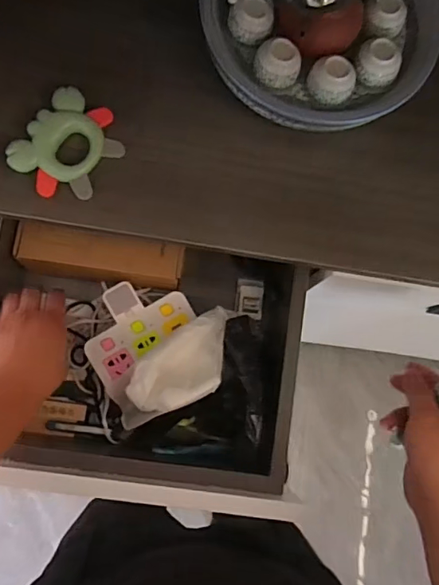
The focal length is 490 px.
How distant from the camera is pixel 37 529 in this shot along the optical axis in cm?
135.8

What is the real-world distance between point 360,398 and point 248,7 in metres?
1.268

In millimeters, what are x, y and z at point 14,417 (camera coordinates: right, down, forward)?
(-185, 113, 439)

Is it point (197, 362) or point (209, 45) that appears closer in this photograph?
point (209, 45)

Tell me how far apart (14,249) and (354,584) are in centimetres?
131.1

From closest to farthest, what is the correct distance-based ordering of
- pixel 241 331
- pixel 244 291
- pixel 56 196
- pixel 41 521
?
pixel 56 196 → pixel 241 331 → pixel 244 291 → pixel 41 521

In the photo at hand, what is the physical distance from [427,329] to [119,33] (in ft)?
4.227

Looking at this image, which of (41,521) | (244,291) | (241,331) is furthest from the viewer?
(41,521)

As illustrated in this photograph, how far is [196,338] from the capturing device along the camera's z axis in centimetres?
58.0

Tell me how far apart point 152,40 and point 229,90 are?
3.71 inches

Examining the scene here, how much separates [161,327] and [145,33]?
12.89 inches

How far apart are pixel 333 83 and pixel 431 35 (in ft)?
0.419

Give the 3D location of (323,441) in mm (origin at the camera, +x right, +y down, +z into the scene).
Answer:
(315, 454, 1473)

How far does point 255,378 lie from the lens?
1.784ft

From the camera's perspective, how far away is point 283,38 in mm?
474

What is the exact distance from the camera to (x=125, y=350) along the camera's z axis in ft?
1.992

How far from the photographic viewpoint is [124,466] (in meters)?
0.527

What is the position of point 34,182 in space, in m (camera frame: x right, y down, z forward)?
(-0.185, -0.110, 0.492)

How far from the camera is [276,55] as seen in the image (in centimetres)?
47.6

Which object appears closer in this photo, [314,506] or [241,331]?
[241,331]

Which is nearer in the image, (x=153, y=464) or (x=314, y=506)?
(x=153, y=464)

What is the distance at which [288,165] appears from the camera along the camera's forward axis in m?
0.505

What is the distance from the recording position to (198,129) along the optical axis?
1.670 feet
